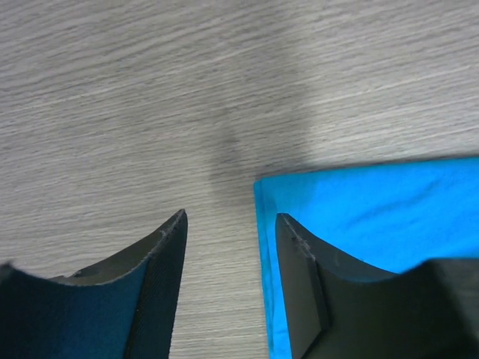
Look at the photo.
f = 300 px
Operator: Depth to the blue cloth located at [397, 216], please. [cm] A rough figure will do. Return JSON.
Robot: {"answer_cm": 16}
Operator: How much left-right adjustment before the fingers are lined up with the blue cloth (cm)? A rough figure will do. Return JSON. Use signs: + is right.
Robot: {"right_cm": 9}
